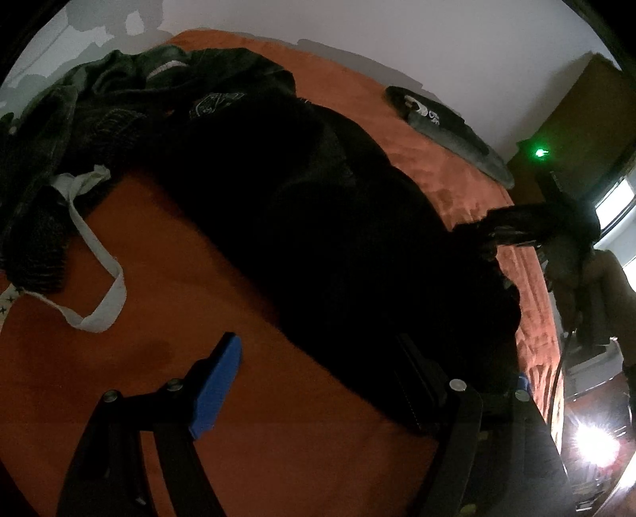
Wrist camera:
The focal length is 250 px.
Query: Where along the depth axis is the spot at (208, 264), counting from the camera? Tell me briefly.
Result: Somewhere near 20.0 cm.
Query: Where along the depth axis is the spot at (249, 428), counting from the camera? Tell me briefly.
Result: Somewhere near 15.1 cm.
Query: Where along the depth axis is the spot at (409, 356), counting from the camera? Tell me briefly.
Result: Somewhere near 8.6 cm.
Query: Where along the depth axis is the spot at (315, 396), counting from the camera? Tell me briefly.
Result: Somewhere near 18.2 cm.
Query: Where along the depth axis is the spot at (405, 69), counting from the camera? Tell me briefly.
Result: Somewhere near 76.8 cm.
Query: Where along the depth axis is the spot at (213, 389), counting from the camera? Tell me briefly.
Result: Somewhere near 7.9 cm.
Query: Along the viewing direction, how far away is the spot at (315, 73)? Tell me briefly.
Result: The spot at (315, 73) sits about 52.3 cm away.
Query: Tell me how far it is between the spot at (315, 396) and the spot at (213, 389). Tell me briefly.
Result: That's roughly 12.5 cm.
